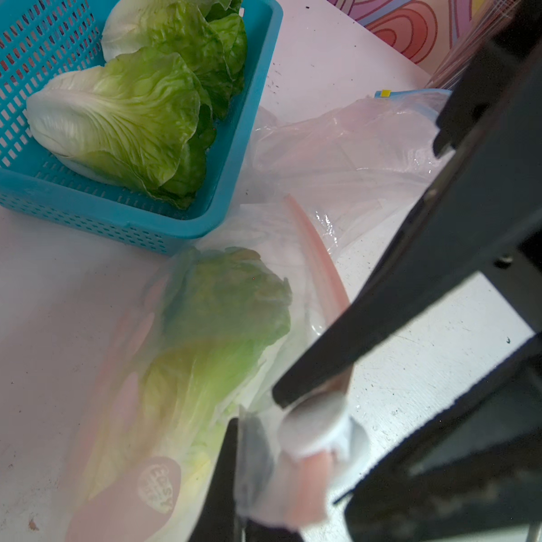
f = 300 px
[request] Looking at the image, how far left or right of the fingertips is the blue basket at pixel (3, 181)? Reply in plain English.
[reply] To be in line with the blue basket at pixel (3, 181), the fingertips should slide 6.4 inches to the left.
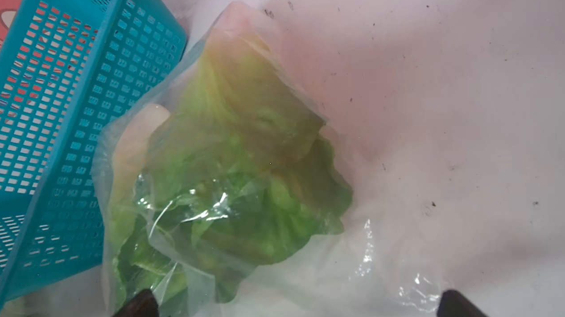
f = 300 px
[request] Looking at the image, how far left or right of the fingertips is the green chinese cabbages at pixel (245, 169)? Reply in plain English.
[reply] To be in line with the green chinese cabbages at pixel (245, 169), the fingertips should slide 1.2 inches to the left.
